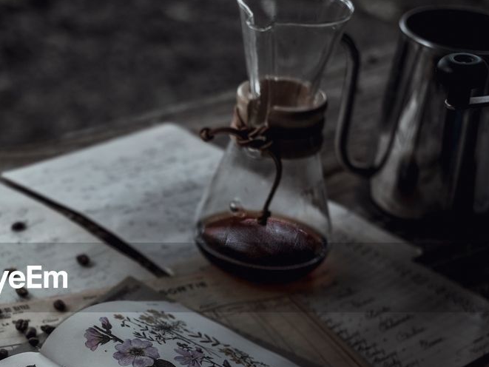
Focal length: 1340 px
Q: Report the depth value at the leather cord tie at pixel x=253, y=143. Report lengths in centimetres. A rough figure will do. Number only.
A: 93
